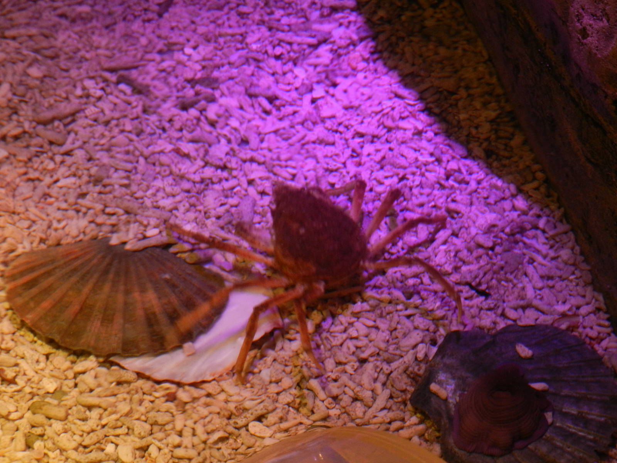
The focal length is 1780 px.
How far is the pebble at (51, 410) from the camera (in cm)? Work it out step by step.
Edge pixels: (30, 405), (67, 414)
Actual size ~ 2.2 cm
Size in pixels = sqrt((67 - 30)**2 + (414 - 405)**2) = 38 px
Depth = focal length * actual size / size in pixels = 1780 * 2.2 / 38 = 103.1 cm
